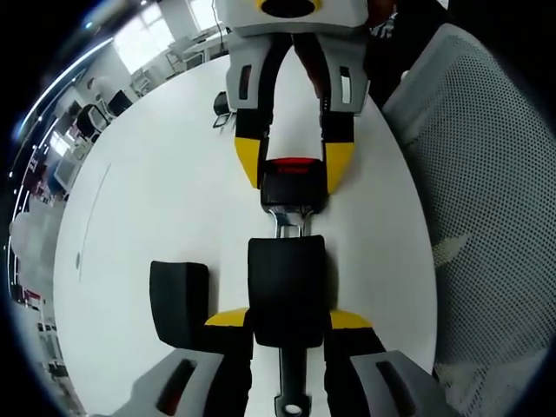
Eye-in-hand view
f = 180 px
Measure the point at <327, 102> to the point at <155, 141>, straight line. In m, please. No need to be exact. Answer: Roughly 0.29 m.
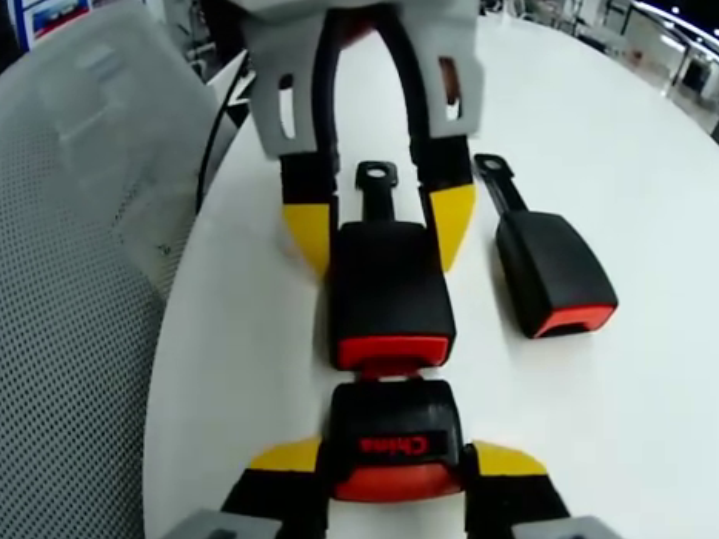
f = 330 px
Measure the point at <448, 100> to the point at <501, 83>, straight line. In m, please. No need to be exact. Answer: Roughly 0.35 m.
